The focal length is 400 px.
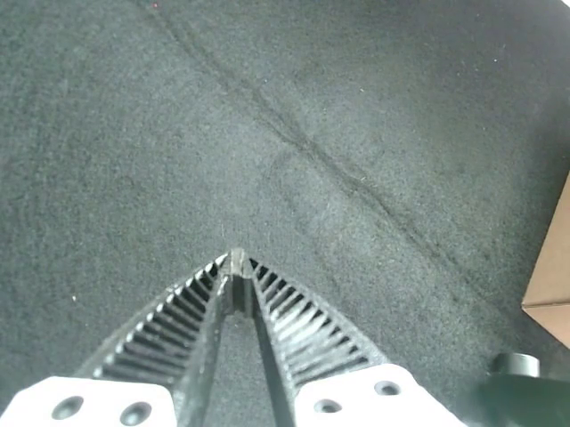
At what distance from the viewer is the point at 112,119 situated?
0.562ft

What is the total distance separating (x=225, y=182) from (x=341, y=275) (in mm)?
66

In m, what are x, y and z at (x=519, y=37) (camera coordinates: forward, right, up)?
(0.297, 0.178, 0.125)

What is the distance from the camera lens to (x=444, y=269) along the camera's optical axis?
201 mm

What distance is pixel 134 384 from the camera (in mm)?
74

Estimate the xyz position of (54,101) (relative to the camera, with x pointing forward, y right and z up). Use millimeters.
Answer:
(166, -91, 43)

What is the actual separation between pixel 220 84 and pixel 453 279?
0.149 metres

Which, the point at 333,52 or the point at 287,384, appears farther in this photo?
the point at 333,52

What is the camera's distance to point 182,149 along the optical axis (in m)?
0.177

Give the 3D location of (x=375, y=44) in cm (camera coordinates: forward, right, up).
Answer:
(24.3, 5.9, 9.8)

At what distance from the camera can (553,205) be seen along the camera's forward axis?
246mm

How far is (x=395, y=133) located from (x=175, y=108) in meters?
0.118

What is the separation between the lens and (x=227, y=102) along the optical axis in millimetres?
193

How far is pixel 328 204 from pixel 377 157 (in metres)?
0.042

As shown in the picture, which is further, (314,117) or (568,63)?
(568,63)

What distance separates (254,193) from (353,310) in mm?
67

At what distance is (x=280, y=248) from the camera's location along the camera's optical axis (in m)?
0.176

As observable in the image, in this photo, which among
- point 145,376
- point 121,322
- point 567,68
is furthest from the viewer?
point 567,68

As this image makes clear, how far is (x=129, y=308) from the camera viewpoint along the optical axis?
0.148 m

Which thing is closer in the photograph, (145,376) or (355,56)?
(145,376)

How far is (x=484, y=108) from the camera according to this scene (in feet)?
0.839

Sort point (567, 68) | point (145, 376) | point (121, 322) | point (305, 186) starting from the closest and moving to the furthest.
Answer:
point (145, 376)
point (121, 322)
point (305, 186)
point (567, 68)

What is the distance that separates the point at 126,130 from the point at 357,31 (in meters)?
0.150
